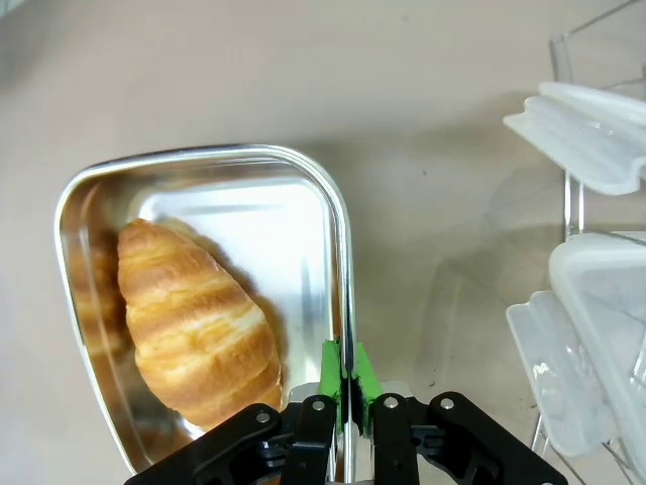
Q1. How far is the surface at (544, 31) from me, looking through this camera? I need it in centimetres.
A1. 13.8 cm.

Q2. Identify the one closer to the camera: the surface at (49, 399) or the surface at (590, 44).
A2. The surface at (590, 44).

Q3. depth check: the surface at (153, 93) vs the surface at (594, 83), which is farther
A3. The surface at (153, 93).

Q4. Tell me the distance from the camera to the surface at (367, 86). I need it in centimetres.
A4. 16.3 cm.

Q5. What's the distance from my viewpoint to the surface at (320, 81)? I need it in centimetres.
A5. 16.6 cm.

